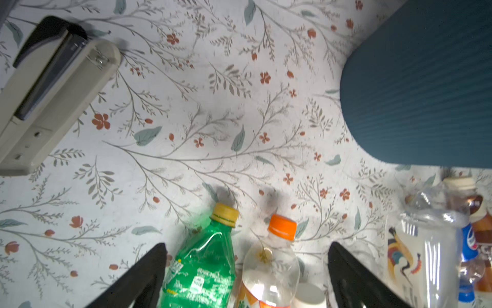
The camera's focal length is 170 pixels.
how wide the orange cap located at column 282, row 227 is?
(A) 1.6 in (B) 0.8 in
=> B
Which has the larger depth value, the white cap located at column 310, row 297 or the green bottle?
(A) the white cap (B) the green bottle
=> A
How long is the orange cap located at column 282, row 227 in reality?
(A) 0.6 in (B) 1.2 in (C) 0.1 in (D) 0.3 in
=> B
Could you estimate how far the stapler is from the camera?
(A) 9.7 in (B) 6.8 in (C) 13.8 in
=> B
Distance of the orange cap located at column 282, row 227 from the lens?
(A) 2.4 in (B) 4.2 in (C) 7.5 in (D) 13.2 in
=> C
